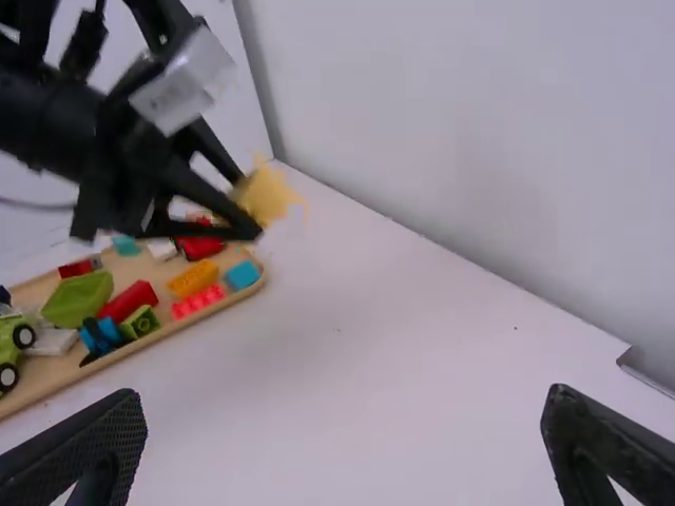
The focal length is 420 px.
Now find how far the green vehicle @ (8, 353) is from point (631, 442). Between point (631, 442) and the green vehicle @ (8, 353), the distance is 0.542 meters.
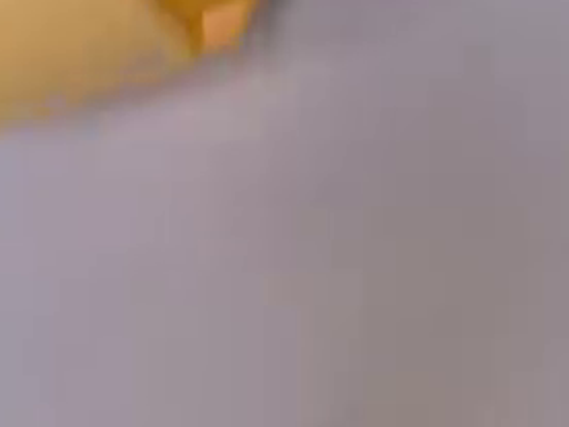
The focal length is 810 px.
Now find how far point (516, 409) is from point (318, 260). Between point (318, 260) and point (516, 409), the distance is 0.050 meters.
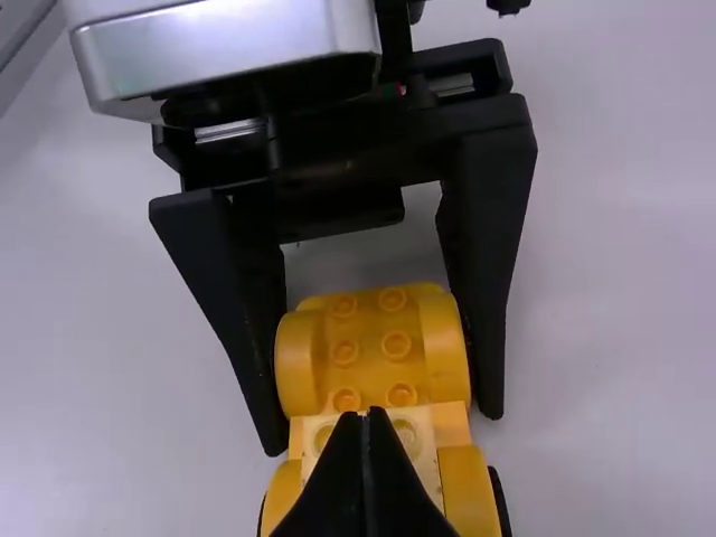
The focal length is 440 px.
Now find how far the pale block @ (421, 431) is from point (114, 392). Between point (114, 392) and the pale block @ (421, 431), the distance is 0.119 meters.
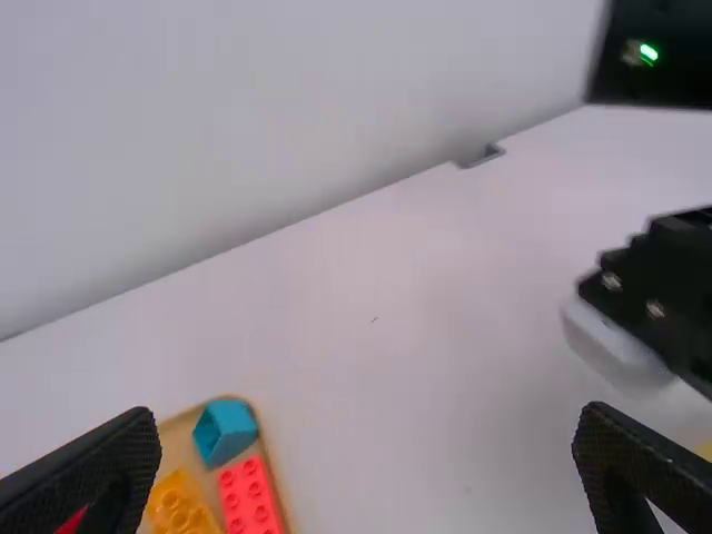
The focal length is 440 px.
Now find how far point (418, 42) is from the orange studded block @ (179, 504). Between the orange studded block @ (179, 504) and point (418, 42), the distance is 0.481 meters.
